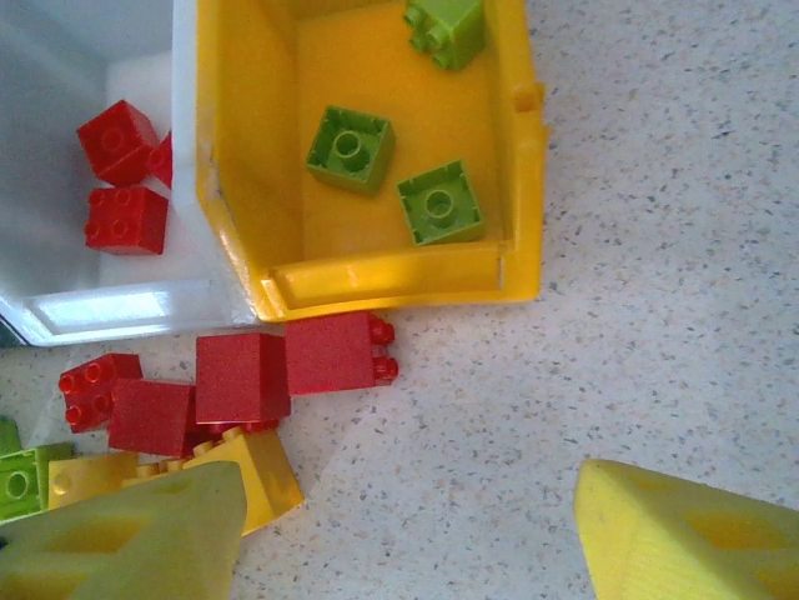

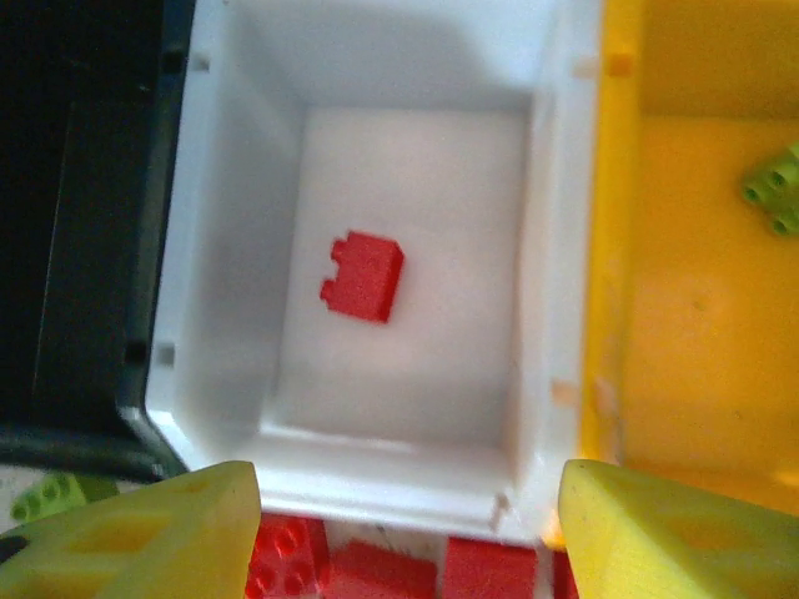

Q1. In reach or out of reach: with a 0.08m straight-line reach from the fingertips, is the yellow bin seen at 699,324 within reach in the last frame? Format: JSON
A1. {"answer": false}

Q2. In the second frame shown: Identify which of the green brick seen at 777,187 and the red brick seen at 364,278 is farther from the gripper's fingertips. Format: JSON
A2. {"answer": "green brick"}

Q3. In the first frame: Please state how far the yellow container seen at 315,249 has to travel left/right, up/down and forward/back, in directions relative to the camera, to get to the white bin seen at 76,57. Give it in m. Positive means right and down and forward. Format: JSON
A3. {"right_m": -0.14, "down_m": -0.11, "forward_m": 0.02}

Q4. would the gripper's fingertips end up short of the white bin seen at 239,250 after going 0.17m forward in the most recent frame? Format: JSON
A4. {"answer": false}

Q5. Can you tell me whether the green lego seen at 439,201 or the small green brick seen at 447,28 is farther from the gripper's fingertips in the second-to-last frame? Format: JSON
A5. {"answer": "small green brick"}

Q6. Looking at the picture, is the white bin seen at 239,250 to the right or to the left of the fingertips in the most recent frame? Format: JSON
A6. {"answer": "left"}

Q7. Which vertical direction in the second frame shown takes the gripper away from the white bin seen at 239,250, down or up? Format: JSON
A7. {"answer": "down"}

